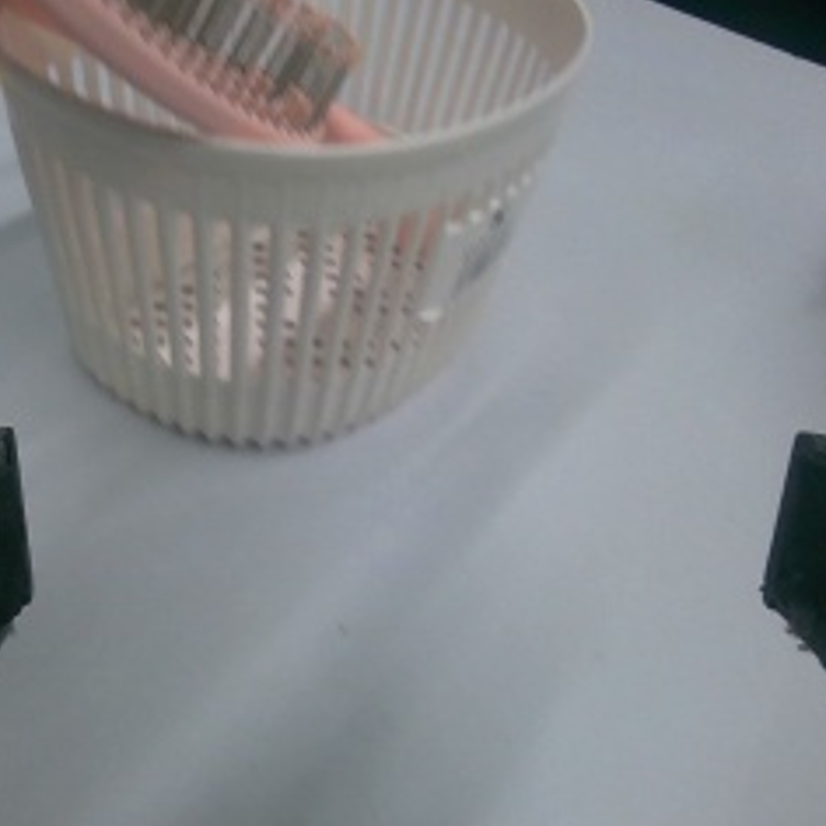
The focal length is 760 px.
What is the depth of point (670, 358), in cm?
27.4
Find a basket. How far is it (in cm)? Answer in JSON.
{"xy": [274, 271], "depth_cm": 16.6}
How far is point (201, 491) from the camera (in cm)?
21.2
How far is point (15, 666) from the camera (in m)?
0.176
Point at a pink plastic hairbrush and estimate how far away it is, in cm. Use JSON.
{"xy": [239, 57], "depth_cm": 15.8}
